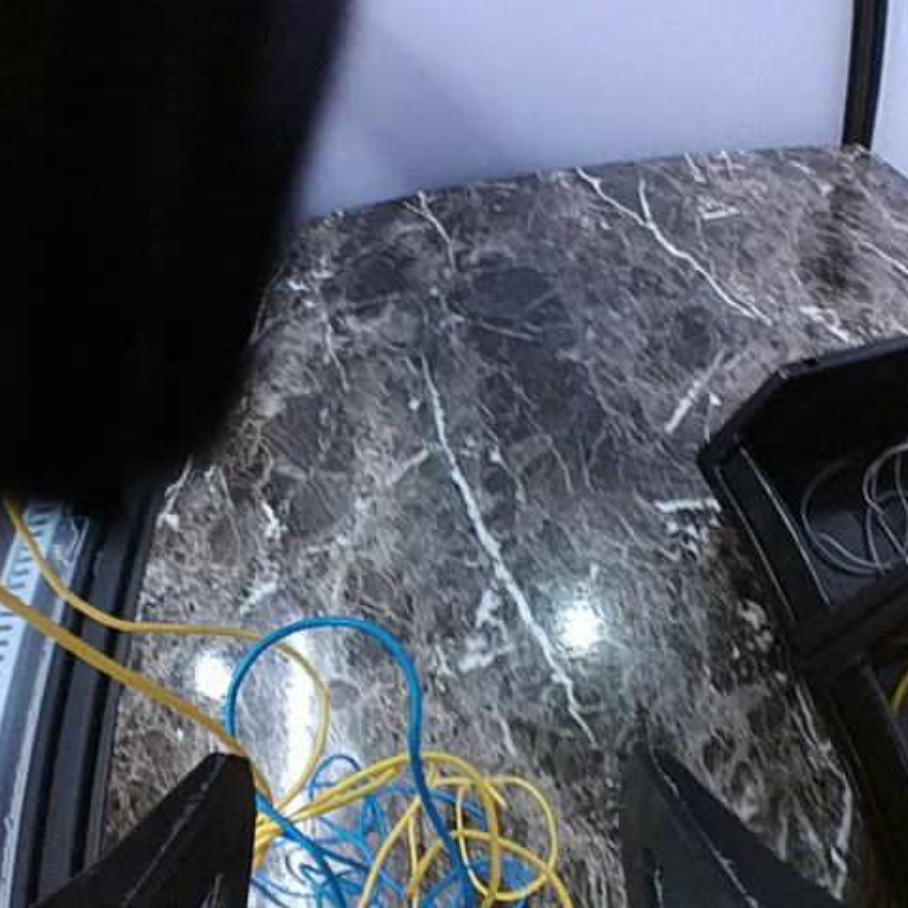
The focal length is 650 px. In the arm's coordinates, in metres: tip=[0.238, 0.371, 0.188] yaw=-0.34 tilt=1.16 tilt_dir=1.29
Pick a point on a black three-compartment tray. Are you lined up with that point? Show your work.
Black three-compartment tray: at (833, 411)
Where the gripper would land if it went straight down: (502, 865)
Error right in the image ≈ 0.187 m
Error up in the image ≈ 0.184 m
Image right, in the arm's axes = (cos(yaw), sin(yaw)) = (cos(-0.34), sin(-0.34)) = (0.943, -0.333)
Image up, in the arm's axes = (-sin(yaw), cos(yaw)) = (0.333, 0.943)
Move = error right * image right + error up * image up = 0.187 * (0.943, -0.333) + 0.184 * (0.333, 0.943) = (0.238, 0.111) m
Goal = tip + move = (0.238, 0.371) + (0.238, 0.111) = (0.476, 0.482) m
Length of the move = sqrt(0.238^2 + 0.111^2) = 0.263 m
Lined up (within 0.02 m)? 0.263 >= 0.02, so no
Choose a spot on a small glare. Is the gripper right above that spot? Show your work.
Small glare: at (210, 676)
Where the gripper would land if it went straight down: (502, 865)
Error right in the image ≈ -0.147 m
Error up in the image ≈ 0.094 m
Image right, in the arm's axes = (cos(yaw), sin(yaw)) = (cos(-0.34), sin(-0.34)) = (0.943, -0.333)
Image up, in the arm's axes = (-sin(yaw), cos(yaw)) = (0.333, 0.943)
Move = error right * image right + error up * image up = -0.147 * (0.943, -0.333) + 0.094 * (0.333, 0.943) = (-0.107, 0.138) m
Goal = tip + move = (0.238, 0.371) + (-0.107, 0.138) = (0.131, 0.509) m
Length of the move = sqrt((-0.107)^2 + 0.138^2) = 0.175 m
Lined up (within 0.02 m)? 0.175 >= 0.02, so no
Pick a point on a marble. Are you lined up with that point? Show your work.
Marble: at (492, 377)
Where the gripper would land if it went straight down: (502, 865)
Error right in the image ≈ 0.010 m
Error up in the image ≈ 0.289 m
Image right, in the arm's axes = (cos(yaw), sin(yaw)) = (cos(-0.34), sin(-0.34)) = (0.943, -0.333)
Image up, in the arm's axes = (-sin(yaw), cos(yaw)) = (0.333, 0.943)
Move = error right * image right + error up * image up = 0.010 * (0.943, -0.333) + 0.289 * (0.333, 0.943) = (0.106, 0.269) m
Goal = tip + move = (0.238, 0.371) + (0.106, 0.269) = (0.344, 0.640) m
Length of the move = sqrt(0.106^2 + 0.269^2) = 0.289 m
Lined up (within 0.02 m)? 0.289 >= 0.02, so no
